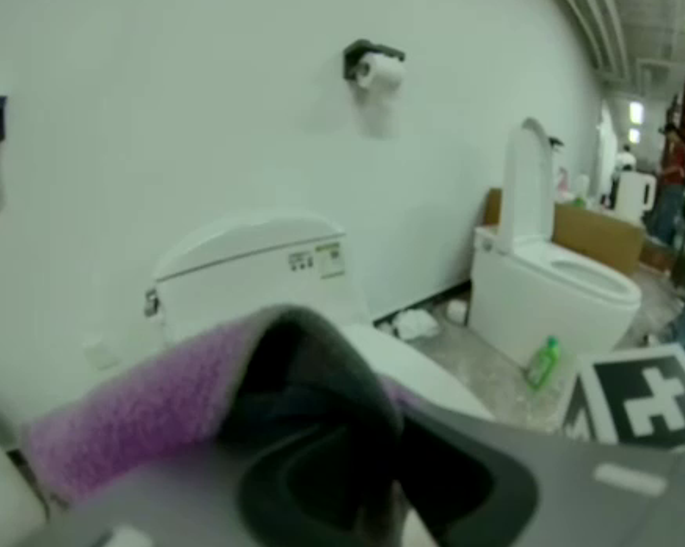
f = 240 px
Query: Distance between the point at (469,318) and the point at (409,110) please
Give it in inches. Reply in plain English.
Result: The point at (409,110) lies at a distance from the point at (469,318) of about 37.0in.
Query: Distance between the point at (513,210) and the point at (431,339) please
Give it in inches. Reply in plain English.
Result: The point at (431,339) lies at a distance from the point at (513,210) of about 25.8in.
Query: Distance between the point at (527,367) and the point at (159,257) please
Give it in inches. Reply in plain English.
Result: The point at (159,257) lies at a distance from the point at (527,367) of about 52.4in.
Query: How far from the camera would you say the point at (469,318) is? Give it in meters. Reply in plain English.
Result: The depth of the point at (469,318) is 1.021m.
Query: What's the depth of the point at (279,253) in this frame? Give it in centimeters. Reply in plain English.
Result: The camera is separated from the point at (279,253) by 43.2cm.
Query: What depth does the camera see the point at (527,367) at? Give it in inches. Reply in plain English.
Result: The point at (527,367) lies at roughly 29.6in from the camera.
